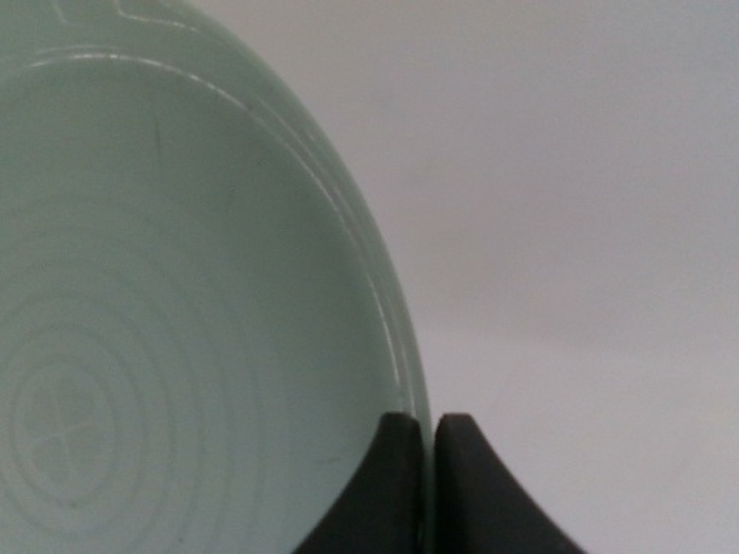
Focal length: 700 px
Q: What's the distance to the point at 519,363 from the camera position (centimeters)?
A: Roughly 25.0 cm.
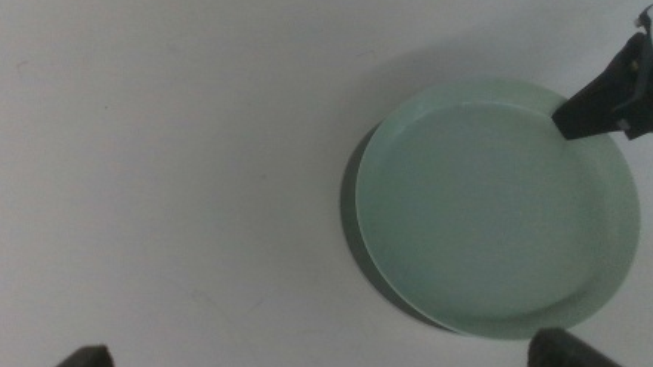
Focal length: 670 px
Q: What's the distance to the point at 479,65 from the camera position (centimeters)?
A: Roughly 58.8 cm.
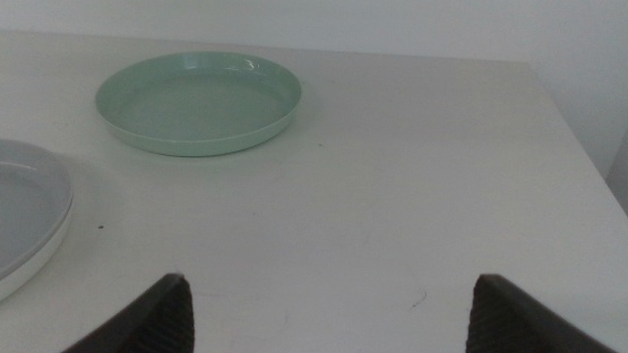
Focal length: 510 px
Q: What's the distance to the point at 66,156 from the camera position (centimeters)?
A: Roughly 40.6 cm.
